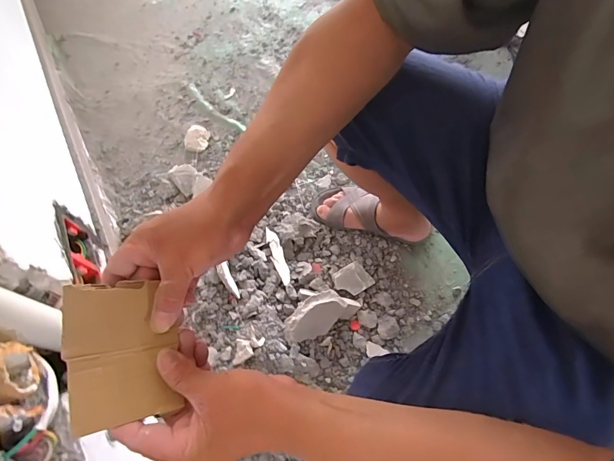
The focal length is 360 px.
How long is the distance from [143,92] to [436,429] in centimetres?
107.9

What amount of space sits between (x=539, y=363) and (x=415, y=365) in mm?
111

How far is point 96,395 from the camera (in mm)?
268

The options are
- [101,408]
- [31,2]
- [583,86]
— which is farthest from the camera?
[31,2]

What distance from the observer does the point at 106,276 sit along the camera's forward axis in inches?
12.42

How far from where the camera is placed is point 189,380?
28.5 centimetres

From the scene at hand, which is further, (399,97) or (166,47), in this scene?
(166,47)

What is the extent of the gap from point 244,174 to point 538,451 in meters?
0.299

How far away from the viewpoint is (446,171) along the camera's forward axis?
0.438m

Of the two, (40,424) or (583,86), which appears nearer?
(583,86)

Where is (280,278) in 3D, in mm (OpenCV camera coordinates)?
(-52, 95, 714)

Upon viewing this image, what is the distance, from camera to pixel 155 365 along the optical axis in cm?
30.0

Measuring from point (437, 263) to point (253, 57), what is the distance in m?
0.780

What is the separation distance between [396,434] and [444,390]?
0.315 ft

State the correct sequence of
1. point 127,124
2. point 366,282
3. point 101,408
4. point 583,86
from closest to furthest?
1. point 583,86
2. point 101,408
3. point 366,282
4. point 127,124

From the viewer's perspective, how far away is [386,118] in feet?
1.315

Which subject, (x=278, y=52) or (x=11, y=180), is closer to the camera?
(x=278, y=52)

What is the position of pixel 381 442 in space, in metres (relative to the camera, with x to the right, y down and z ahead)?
(0.055, 0.155, 0.263)

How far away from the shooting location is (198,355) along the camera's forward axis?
0.326m

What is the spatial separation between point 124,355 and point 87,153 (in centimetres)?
78.2

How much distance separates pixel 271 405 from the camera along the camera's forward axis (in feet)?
0.888

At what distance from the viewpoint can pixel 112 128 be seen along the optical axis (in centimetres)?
94.7

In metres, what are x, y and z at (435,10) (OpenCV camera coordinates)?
(0.097, -0.165, 0.270)
